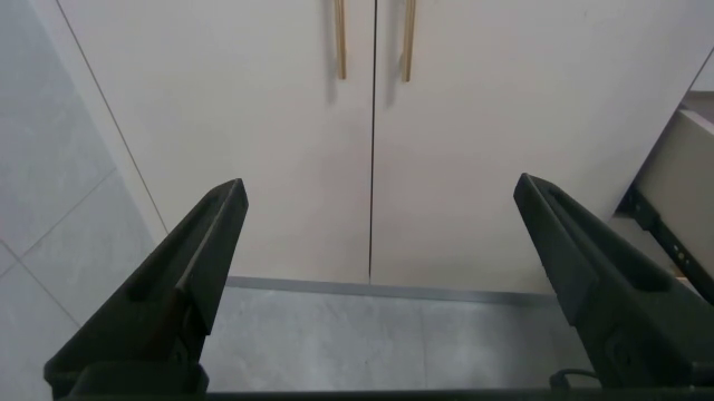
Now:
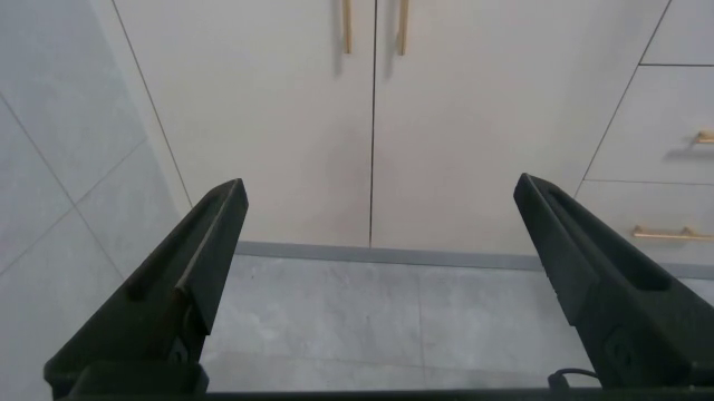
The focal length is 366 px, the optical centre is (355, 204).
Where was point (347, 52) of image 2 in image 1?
[342, 78]
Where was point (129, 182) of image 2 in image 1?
[94, 222]
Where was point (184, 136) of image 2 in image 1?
[157, 168]
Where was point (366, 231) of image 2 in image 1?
[364, 265]
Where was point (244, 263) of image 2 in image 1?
[233, 296]
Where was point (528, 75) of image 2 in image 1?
[554, 103]
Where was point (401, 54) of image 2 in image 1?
[405, 80]
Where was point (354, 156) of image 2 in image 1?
[350, 190]
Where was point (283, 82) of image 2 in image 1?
[268, 110]
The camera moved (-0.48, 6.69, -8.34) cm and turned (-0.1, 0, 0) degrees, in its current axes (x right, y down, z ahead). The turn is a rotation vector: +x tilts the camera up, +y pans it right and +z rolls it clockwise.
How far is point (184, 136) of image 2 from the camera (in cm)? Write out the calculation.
Match in image 1: (157, 168)
Lens distortion: small
Without the rotation = (157, 168) rotated by (0.1, 0, 0) degrees = (157, 167)
Disparity in y = 167 - 136 = 31 px
Pixels from centre = 167 - 204 = -37 px
Depth = (focal length × move down - pixels from centre × move ahead) / disparity = (366 × 6.69 - (-37) × (-8.34)) / 31 = (2448.54 - 308.58) / 31 = 2139.96 / 31 = 69.0 cm
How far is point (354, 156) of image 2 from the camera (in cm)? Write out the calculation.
Match in image 1: (350, 190)
Lens distortion: small
Without the rotation = (350, 190) rotated by (0.1, 0, 0) degrees = (350, 189)
Disparity in y = 189 - 156 = 33 px
Pixels from centre = 189 - 204 = -15 px
Depth = (focal length × move down - pixels from centre × move ahead) / disparity = (366 × 6.69 - (-15) × (-8.34)) / 33 = (2448.54 - 125.1) / 33 = 2323.44 / 33 = 70.4 cm
